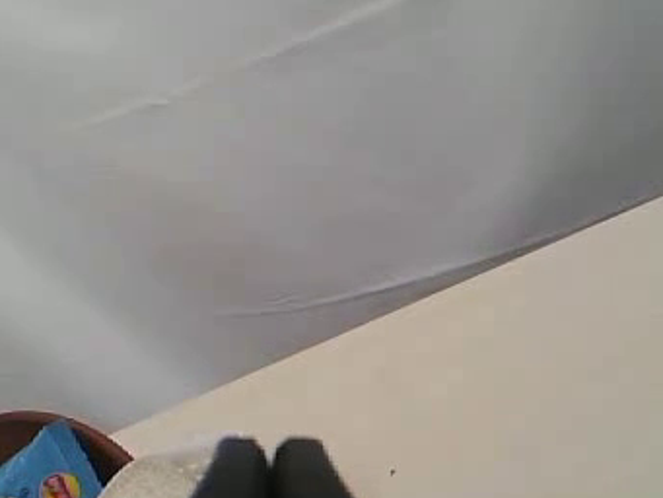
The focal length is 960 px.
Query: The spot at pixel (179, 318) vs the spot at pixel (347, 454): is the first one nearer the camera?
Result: nope
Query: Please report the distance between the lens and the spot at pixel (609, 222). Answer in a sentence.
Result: The spot at pixel (609, 222) sits about 24.8 inches away.
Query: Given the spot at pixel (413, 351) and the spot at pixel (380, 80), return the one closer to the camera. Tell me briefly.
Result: Should be the spot at pixel (413, 351).
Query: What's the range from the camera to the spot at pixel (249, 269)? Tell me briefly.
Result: Looks like 37.4 inches.
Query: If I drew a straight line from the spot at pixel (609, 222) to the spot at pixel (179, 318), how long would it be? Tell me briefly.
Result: ~19.5 inches
